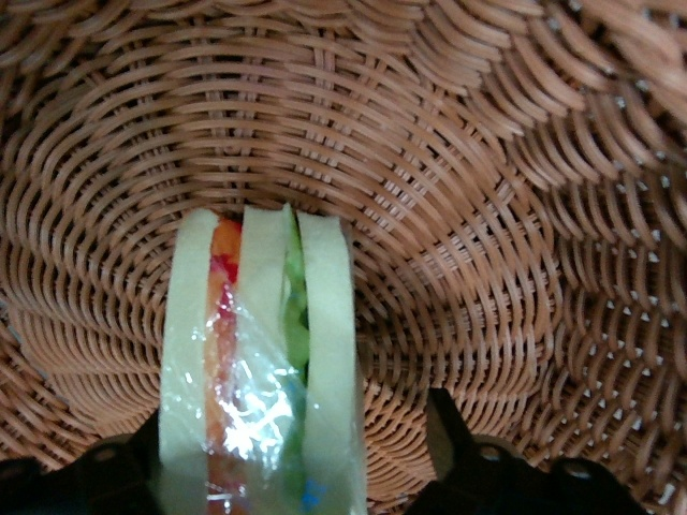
further back: point (572, 398) or point (485, 42):
point (572, 398)
further back: point (47, 164) or point (263, 435):
point (47, 164)
further back: point (415, 325) or point (443, 112):
point (415, 325)
